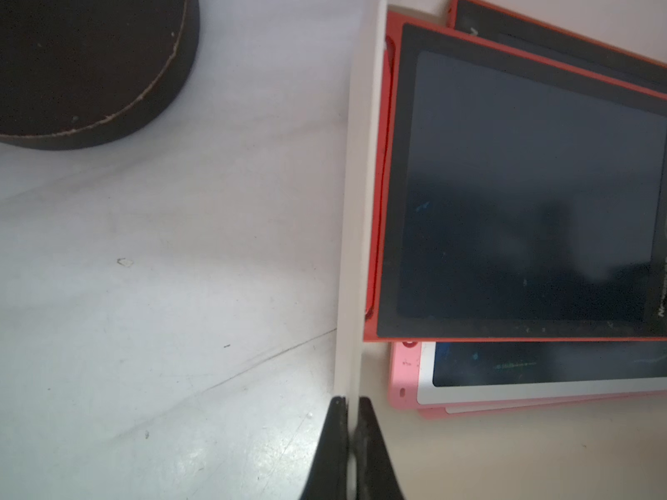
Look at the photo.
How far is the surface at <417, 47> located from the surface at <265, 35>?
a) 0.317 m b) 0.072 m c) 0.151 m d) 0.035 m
b
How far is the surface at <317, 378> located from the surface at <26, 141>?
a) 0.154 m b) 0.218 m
a
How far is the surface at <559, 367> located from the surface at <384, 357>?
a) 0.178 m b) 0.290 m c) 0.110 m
c
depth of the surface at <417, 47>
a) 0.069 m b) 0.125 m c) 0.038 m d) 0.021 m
b
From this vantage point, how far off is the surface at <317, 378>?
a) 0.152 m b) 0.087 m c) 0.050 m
a
